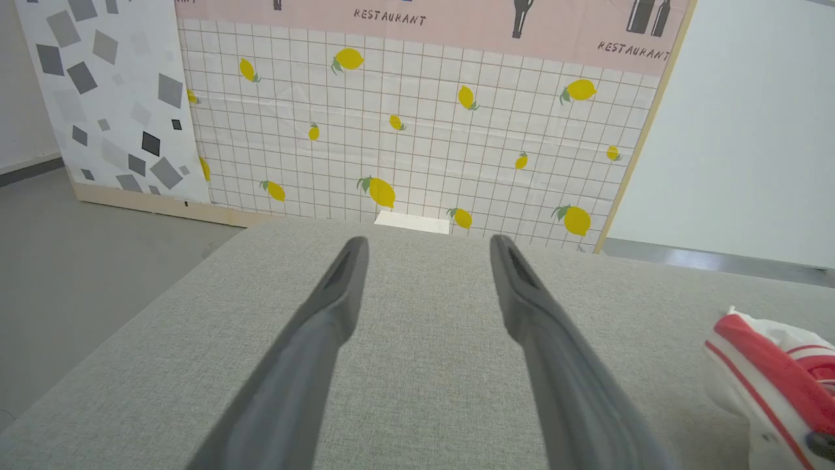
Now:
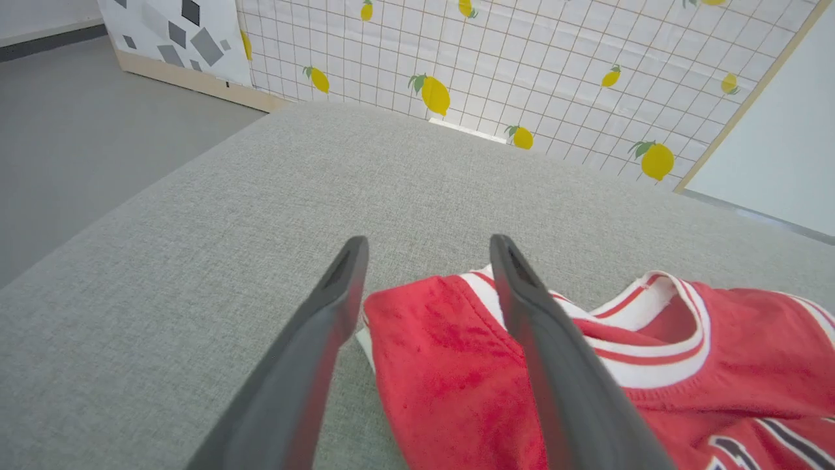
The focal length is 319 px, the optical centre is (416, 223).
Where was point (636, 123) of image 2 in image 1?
[550, 192]
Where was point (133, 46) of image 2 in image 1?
[91, 177]
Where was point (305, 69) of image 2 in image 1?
[262, 183]
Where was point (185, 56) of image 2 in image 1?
[144, 183]
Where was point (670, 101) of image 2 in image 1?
[572, 172]
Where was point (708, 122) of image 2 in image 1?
[606, 184]
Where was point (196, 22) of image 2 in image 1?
[155, 153]
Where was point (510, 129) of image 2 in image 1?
[450, 211]
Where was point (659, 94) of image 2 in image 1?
[562, 169]
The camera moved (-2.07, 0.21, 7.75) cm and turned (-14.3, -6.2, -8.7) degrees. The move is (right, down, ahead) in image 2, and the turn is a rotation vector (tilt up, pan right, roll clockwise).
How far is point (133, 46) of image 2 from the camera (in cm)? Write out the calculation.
Match in image 1: (91, 177)
Lens distortion: too large to triangulate
Depth ≈ 102.5 cm
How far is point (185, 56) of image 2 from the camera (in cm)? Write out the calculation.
Match in image 1: (144, 183)
Lens distortion: too large to triangulate
Depth ≈ 98.9 cm
